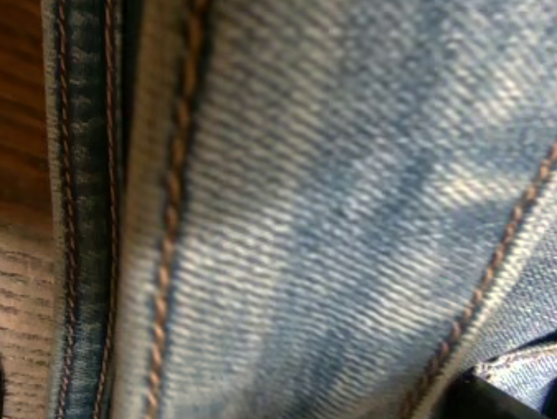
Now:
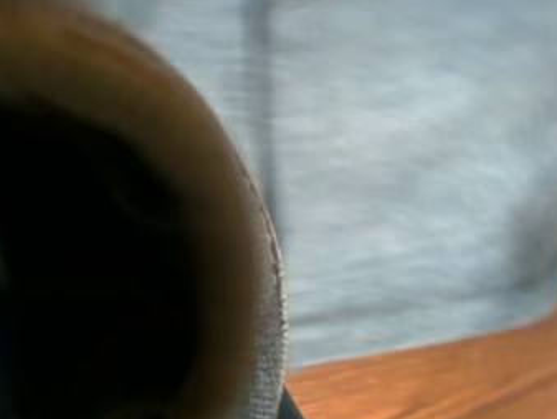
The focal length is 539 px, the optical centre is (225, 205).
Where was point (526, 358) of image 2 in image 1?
out of view
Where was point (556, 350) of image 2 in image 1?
out of view
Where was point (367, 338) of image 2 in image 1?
out of view
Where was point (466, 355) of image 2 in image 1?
out of view
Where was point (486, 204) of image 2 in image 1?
out of view
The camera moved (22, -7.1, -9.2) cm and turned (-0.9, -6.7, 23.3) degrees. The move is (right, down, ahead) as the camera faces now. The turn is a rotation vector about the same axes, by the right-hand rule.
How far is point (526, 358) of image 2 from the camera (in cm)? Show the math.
In image 1: out of view, so can't triangulate
Depth ≈ 36.3 cm
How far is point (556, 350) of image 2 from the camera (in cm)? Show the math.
In image 1: out of view, so can't triangulate
Depth ≈ 37.3 cm
